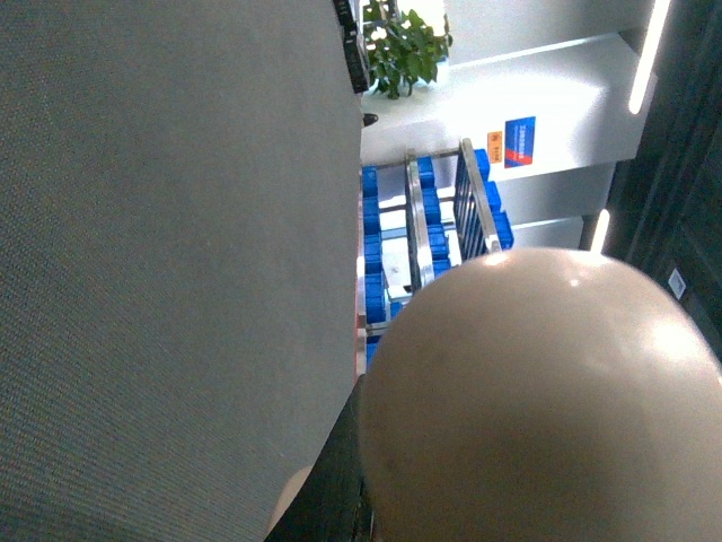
Query: What's the distance from my viewpoint to pixel <232, 236> in millimetres? Answer in a sentence.
Result: From the look of it, pixel <232, 236> is 372 mm from the camera.
Query: What's the distance from my viewpoint to pixel <117, 40> in millimetres? Answer in a sentence.
Result: From the look of it, pixel <117, 40> is 255 mm from the camera.
Query: What's the distance from my viewpoint to pixel <209, 98> in millimetres? Answer in a sentence.
Result: From the look of it, pixel <209, 98> is 365 mm from the camera.
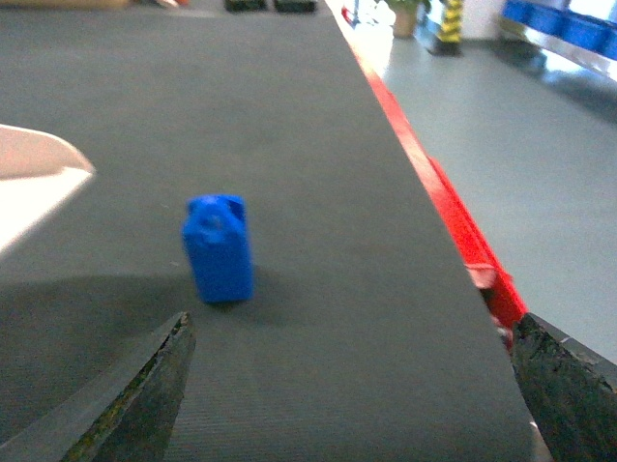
Query: What's the distance from my viewpoint to pixel <477, 449> in millimetres? Answer in a sentence.
Result: From the look of it, pixel <477, 449> is 251 mm from the camera.
Query: What's the distance from my viewpoint to pixel <167, 423> in millimetres? Answer in a sentence.
Result: From the look of it, pixel <167, 423> is 85 mm from the camera.
Query: What's the distance from my viewpoint to pixel <387, 252> in millimetres? Answer in a sentence.
Result: From the look of it, pixel <387, 252> is 395 mm from the camera.
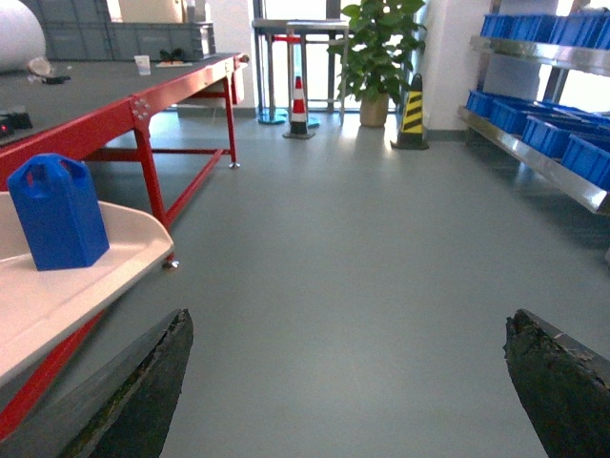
Query: What's the distance from my viewpoint to pixel <586, 36> in millimetres? Answer in a sentence.
Result: From the look of it, pixel <586, 36> is 1986 mm from the camera.
Query: What's the distance from my viewpoint to pixel <127, 119> in millimetres? Answer in a sentence.
Result: From the look of it, pixel <127, 119> is 1354 mm from the camera.
Query: What's the distance from my viewpoint to pixel <131, 115> in millimetres? Answer in a sentence.
Result: From the look of it, pixel <131, 115> is 1377 mm from the camera.
